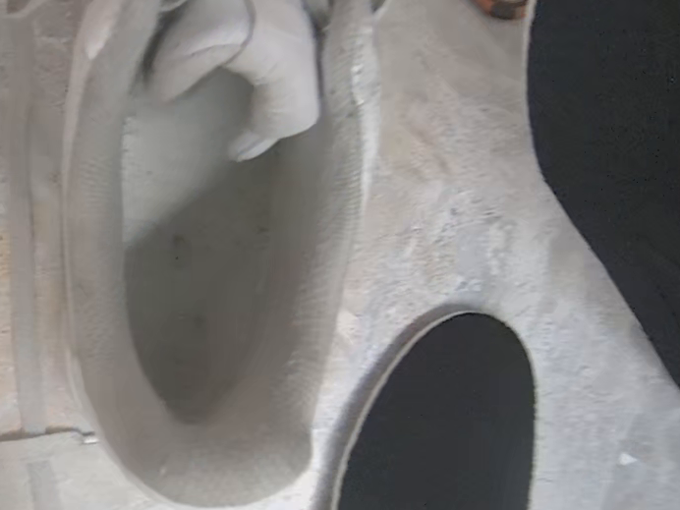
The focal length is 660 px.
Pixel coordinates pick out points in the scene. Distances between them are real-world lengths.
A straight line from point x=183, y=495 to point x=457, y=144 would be 7.5 inches long.
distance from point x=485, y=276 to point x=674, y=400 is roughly 3.7 inches
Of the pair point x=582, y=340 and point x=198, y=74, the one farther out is point x=582, y=340.
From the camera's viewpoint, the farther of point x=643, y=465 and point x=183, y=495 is point x=643, y=465.
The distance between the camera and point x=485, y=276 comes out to 11.5 inches.
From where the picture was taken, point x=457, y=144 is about 11.3 inches away.
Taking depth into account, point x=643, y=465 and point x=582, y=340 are 2.2 inches apart.
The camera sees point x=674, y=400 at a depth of 12.8 inches.
